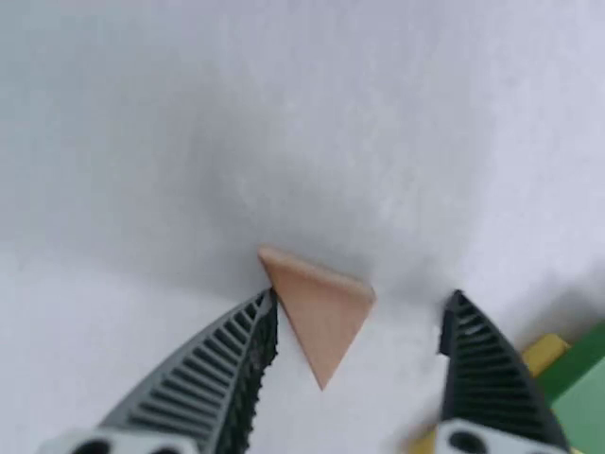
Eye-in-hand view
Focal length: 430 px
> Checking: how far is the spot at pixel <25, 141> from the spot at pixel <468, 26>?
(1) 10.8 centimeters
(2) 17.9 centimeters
1
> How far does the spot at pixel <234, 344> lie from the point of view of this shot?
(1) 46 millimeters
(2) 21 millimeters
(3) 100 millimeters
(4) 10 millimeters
3
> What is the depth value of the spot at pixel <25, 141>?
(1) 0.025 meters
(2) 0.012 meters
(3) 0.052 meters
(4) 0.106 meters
4
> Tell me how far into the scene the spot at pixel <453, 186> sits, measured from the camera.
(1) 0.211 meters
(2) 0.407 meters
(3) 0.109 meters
3
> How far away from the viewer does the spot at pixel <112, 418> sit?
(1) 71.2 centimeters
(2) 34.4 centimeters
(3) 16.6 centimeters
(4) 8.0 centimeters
4
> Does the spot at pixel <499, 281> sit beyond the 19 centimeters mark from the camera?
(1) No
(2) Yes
1
